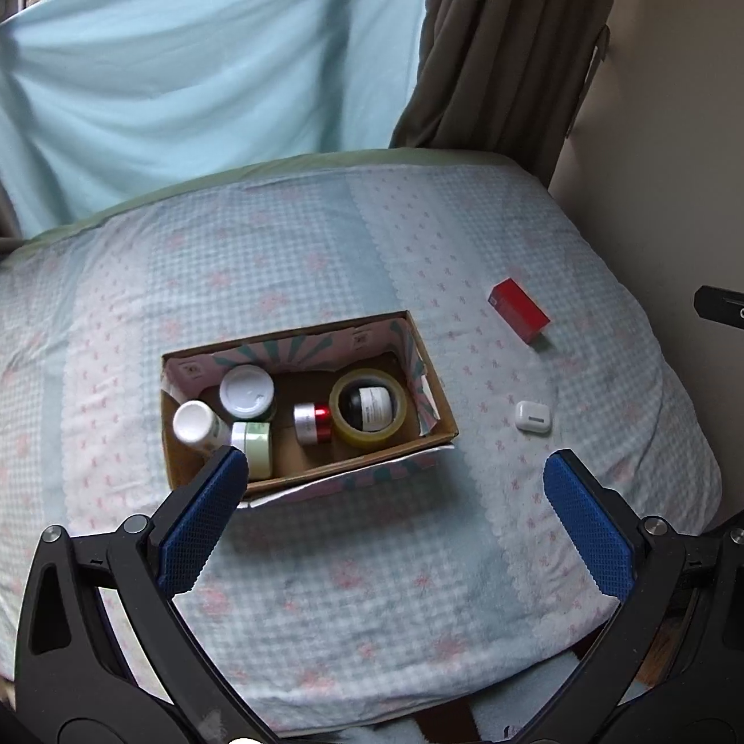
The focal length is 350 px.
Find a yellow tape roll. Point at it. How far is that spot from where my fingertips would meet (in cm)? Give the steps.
Where the fingertips would meet: pixel (396, 442), depth ≈ 13.1 cm
Yellow tape roll: pixel (363, 440), depth ≈ 40.0 cm
Forward = object depth - fingertip depth = 40.0 - 13.1 = 26.9 cm
Right of the fingertips ≈ -3.9 cm
Down from the fingertips ≈ 7.0 cm
Total distance = √(forward² + right² + down²) = √(26.9² + (-3.9)² + 7.0²) = 28.1 cm
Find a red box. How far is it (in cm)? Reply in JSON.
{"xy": [510, 300], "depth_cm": 53.7}
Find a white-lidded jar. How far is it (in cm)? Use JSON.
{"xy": [198, 427], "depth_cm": 30.8}
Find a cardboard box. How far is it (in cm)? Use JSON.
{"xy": [306, 360], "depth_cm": 43.8}
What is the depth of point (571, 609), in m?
0.334
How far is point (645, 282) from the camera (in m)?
0.725
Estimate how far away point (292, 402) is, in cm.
44.3
